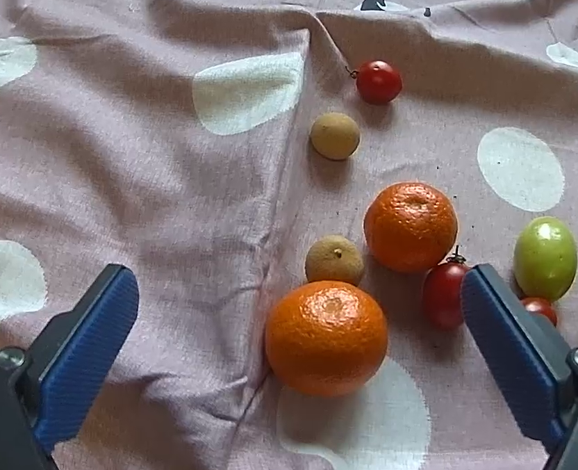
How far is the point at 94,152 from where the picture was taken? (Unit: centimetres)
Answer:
Roughly 21.3 cm.
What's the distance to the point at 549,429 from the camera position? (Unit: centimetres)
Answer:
The point at 549,429 sits about 6.2 cm away.
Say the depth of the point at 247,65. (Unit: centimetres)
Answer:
Roughly 23.2 cm from the viewpoint.
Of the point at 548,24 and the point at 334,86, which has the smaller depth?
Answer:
That would be the point at 334,86.
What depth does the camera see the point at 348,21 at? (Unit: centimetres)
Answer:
I'd estimate 26.2 cm.
